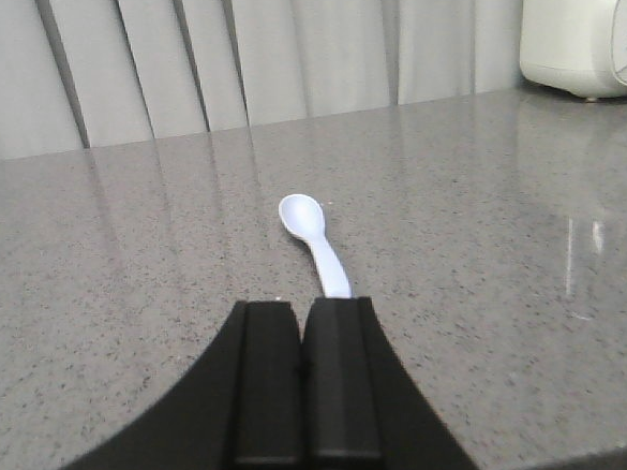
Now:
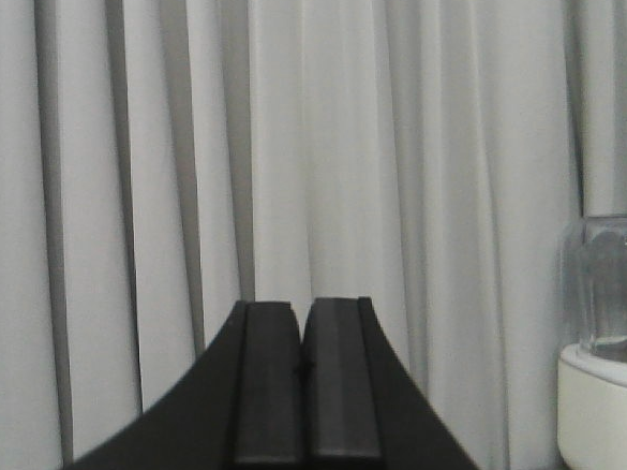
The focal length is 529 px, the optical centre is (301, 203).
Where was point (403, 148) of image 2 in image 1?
out of view
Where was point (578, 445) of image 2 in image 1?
[536, 47]
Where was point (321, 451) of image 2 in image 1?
on the gripper
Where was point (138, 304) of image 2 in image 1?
out of view
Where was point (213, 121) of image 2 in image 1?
out of view
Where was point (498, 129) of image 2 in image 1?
out of view
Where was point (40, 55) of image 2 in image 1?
out of view
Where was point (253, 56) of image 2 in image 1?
out of view
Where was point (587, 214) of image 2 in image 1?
out of view
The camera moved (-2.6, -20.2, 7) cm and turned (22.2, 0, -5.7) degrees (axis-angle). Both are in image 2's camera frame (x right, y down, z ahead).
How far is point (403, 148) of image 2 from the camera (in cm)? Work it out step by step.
In image 1: out of view, so can't triangulate
Estimated depth ≈ 78.2 cm
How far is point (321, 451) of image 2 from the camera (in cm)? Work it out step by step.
In image 1: it moves with the camera, so can't triangulate
Estimated depth ≈ 7.0 cm
